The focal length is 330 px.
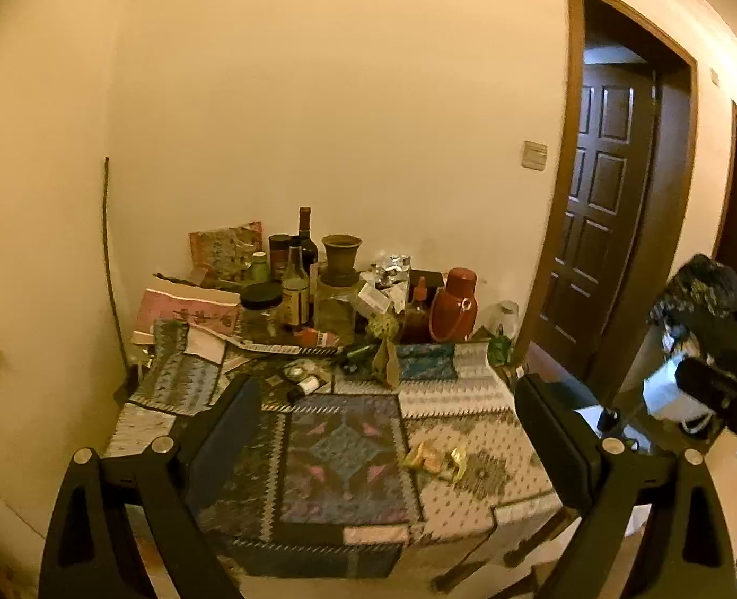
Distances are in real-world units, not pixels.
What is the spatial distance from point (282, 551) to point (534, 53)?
52.40 inches

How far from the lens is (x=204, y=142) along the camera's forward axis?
782 mm

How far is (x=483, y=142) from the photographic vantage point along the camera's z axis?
2.759ft

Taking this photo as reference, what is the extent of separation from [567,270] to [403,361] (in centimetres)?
161.7

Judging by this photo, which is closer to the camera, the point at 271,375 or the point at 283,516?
the point at 283,516

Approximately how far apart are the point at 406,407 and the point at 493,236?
25.69 inches

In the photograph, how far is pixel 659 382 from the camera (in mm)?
985

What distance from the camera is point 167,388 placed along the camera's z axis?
1.737 feet

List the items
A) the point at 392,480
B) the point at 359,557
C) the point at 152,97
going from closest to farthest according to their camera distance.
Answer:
the point at 359,557 → the point at 392,480 → the point at 152,97

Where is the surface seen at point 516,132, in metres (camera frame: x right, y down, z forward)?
(0.447, -0.508, 0.827)

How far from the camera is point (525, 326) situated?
1140mm

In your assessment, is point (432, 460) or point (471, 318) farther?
point (471, 318)

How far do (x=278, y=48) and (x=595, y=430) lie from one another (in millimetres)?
2082

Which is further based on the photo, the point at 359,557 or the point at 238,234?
the point at 238,234

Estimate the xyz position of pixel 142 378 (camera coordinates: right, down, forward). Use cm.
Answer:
(-46.7, 16.6, 54.1)

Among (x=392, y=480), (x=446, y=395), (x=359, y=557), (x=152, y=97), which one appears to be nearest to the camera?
(x=359, y=557)

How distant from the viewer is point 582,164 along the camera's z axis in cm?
151.1

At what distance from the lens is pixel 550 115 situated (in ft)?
2.623

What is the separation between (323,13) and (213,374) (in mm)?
957

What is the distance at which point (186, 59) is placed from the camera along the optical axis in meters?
0.651

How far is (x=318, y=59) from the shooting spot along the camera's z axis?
2.317 feet

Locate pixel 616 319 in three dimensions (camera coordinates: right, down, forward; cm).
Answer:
(138.2, 12.8, 143.3)

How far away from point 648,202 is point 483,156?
1.107 m
